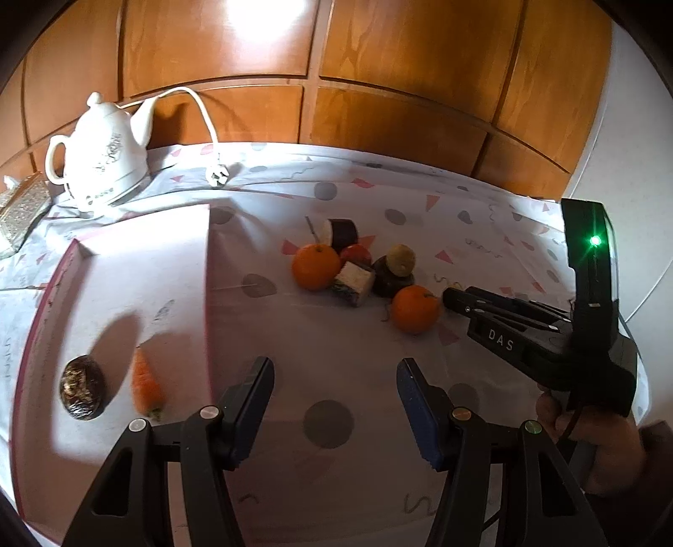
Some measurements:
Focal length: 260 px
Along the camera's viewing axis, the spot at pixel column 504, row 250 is 34.7 cm out.
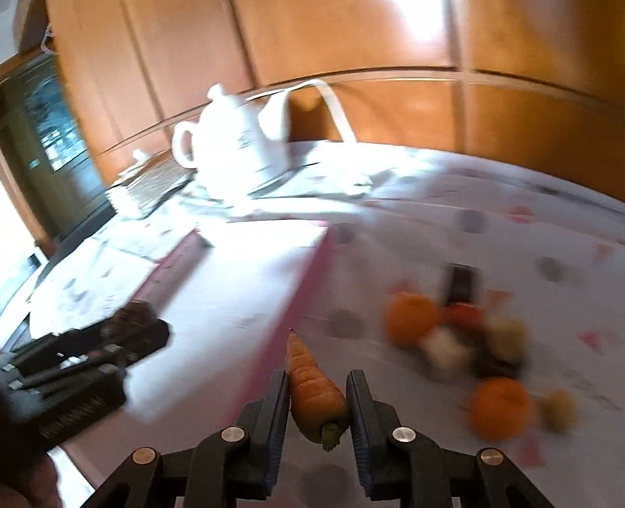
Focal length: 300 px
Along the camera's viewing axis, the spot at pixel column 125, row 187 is 52.6 cm out.
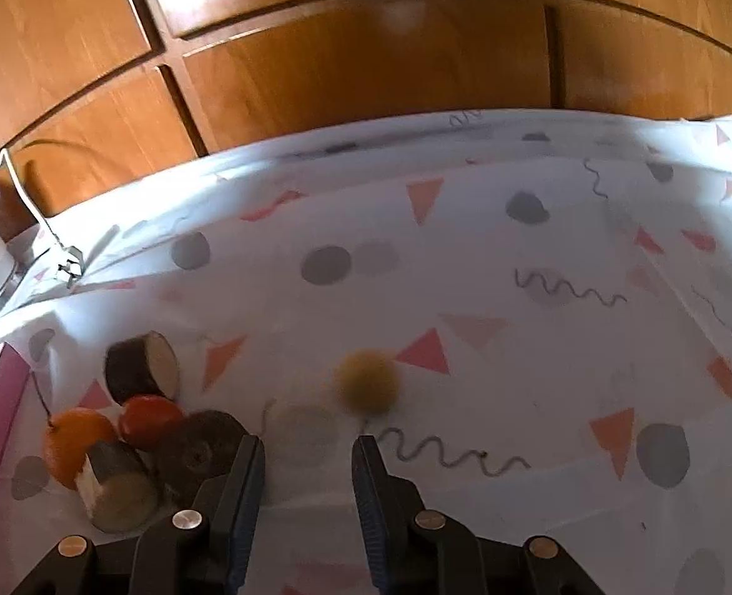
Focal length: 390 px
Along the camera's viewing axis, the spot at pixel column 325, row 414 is 15.7 cm out.
